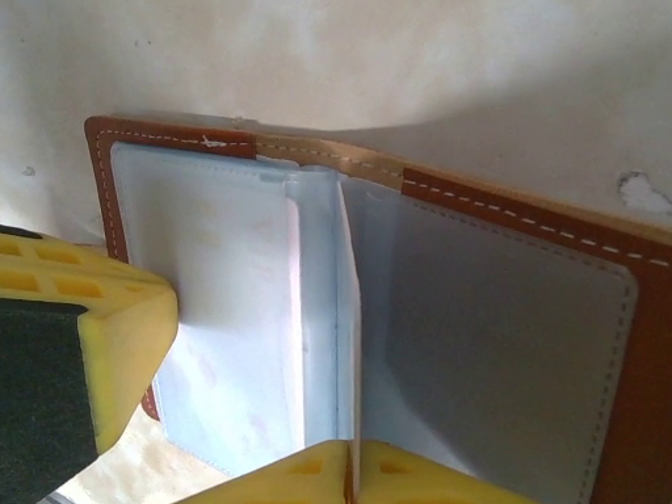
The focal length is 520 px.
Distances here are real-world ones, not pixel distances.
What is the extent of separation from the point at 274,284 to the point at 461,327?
42 mm

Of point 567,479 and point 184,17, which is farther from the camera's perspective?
point 184,17

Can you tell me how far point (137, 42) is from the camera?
131mm

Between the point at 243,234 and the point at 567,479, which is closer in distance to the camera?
the point at 567,479

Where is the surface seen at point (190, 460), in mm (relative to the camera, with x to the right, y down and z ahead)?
(-53, 77, 188)

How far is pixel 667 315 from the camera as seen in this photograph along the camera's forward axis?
80mm

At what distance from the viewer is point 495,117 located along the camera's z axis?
0.308 feet

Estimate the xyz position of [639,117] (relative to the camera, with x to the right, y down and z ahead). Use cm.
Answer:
(4.9, -2.2, 8.2)

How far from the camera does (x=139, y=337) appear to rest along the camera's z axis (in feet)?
0.390

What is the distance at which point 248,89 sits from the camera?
0.119 meters

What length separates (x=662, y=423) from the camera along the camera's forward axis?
84 millimetres

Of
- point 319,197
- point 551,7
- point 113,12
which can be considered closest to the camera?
point 551,7

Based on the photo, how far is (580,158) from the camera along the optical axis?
8.9 centimetres

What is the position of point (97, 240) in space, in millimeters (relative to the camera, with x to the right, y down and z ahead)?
(-77, -4, 169)

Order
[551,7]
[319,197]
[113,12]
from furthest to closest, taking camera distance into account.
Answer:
[113,12] > [319,197] > [551,7]

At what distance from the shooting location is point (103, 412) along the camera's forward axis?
4.32 inches

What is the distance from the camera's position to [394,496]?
2.70 inches

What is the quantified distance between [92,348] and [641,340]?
10.1 cm

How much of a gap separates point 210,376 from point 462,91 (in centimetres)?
9.7

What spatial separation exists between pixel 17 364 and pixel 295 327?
5.5cm

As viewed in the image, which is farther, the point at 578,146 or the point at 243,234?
the point at 243,234

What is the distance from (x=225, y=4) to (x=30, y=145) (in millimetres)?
95

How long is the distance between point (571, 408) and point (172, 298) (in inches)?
3.81
